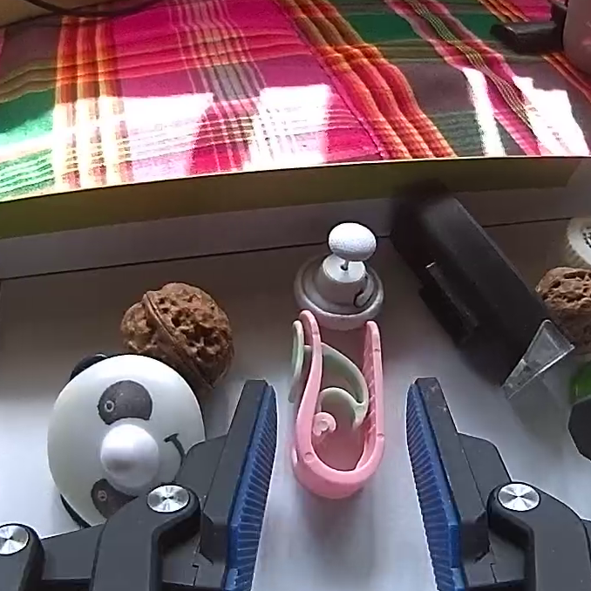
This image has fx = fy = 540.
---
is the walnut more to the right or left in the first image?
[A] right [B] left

[B] left

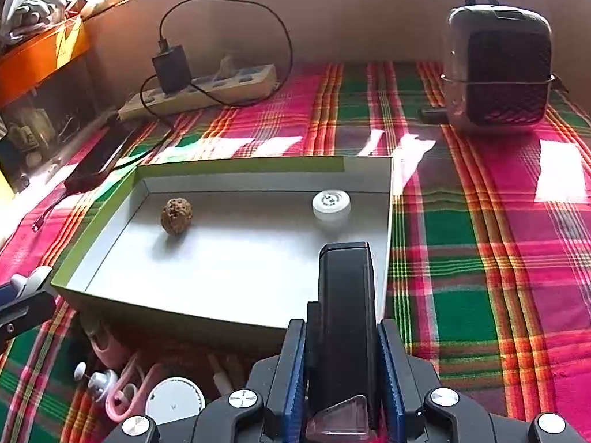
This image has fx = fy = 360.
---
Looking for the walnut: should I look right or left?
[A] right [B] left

[B] left

